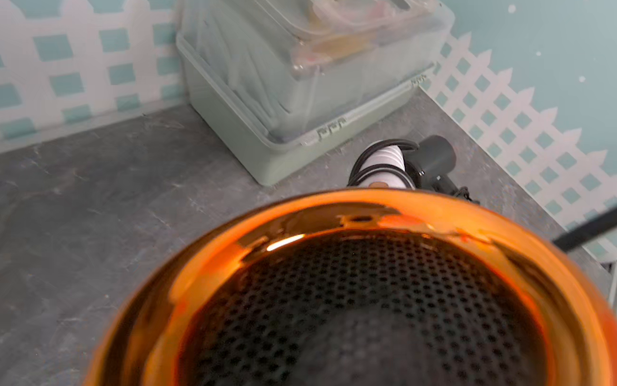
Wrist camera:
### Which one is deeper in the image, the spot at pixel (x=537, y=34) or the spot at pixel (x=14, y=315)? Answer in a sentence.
Of the pair the spot at pixel (x=14, y=315) and the spot at pixel (x=537, y=34), the one farther out is the spot at pixel (x=537, y=34).

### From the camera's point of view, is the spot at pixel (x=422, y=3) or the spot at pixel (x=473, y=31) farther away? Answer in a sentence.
From the camera's viewpoint, the farther of the spot at pixel (x=473, y=31) and the spot at pixel (x=422, y=3) is the spot at pixel (x=473, y=31).

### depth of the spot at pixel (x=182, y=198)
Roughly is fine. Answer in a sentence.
The camera's distance to the spot at pixel (x=182, y=198) comes out to 450 mm.

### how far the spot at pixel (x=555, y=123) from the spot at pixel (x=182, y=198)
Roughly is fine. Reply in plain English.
Straight-line distance, the spot at pixel (x=555, y=123) to the spot at pixel (x=182, y=198): 705 mm.

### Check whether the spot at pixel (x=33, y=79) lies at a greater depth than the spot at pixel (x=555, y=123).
No

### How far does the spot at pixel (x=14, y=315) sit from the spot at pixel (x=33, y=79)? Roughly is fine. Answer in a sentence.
The straight-line distance between the spot at pixel (x=33, y=79) and the spot at pixel (x=14, y=315) is 247 mm.

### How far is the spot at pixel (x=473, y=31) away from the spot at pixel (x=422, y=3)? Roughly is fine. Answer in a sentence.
The straight-line distance between the spot at pixel (x=473, y=31) and the spot at pixel (x=422, y=3) is 238 mm.

